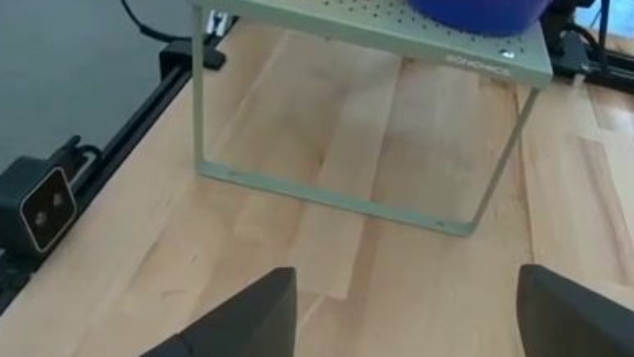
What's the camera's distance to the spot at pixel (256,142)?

The camera's distance to the spot at pixel (256,142) comes out to 478 mm.

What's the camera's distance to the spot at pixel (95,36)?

The camera's distance to the spot at pixel (95,36) comes out to 2236 mm.

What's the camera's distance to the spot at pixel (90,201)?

The camera's distance to the spot at pixel (90,201) comes out to 402 mm.

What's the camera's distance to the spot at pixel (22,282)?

The camera's distance to the spot at pixel (22,282) comes out to 343 mm.

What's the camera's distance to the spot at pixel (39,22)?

The camera's distance to the spot at pixel (39,22) comes out to 2271 mm.

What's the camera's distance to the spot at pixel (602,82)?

The camera's distance to the spot at pixel (602,82) comes out to 644 mm.

